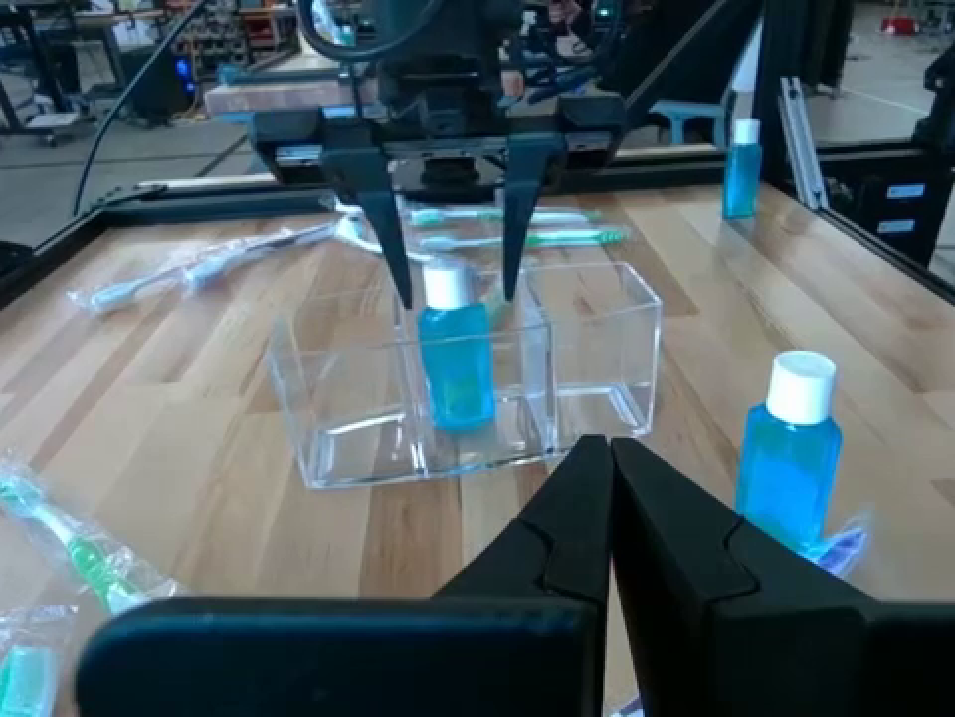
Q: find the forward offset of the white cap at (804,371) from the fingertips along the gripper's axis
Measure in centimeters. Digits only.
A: 13.5
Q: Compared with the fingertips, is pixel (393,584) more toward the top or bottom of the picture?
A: bottom
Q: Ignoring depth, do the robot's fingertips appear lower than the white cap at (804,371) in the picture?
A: yes
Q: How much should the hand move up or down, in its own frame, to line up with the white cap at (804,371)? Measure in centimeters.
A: 3.2 down
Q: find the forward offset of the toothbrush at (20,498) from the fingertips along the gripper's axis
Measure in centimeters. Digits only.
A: 20.1
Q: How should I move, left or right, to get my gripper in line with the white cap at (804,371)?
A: right
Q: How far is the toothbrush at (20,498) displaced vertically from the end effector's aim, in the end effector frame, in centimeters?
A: 13.0 down
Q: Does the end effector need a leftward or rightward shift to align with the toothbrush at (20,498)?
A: left
